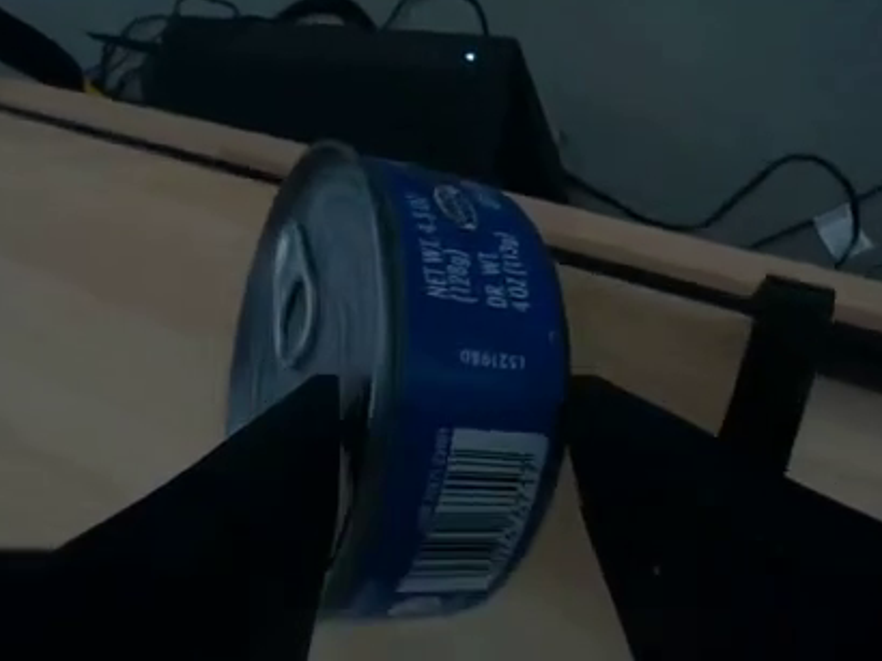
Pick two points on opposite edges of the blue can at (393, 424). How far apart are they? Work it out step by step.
Real size ≈ 7.0 cm
Endpoints: (363, 616), (433, 171)
Size in the image = √((433 - 363)² + (616 - 171)²) = 450 px
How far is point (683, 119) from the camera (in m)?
0.736
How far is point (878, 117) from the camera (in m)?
0.666
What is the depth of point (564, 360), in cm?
10.5
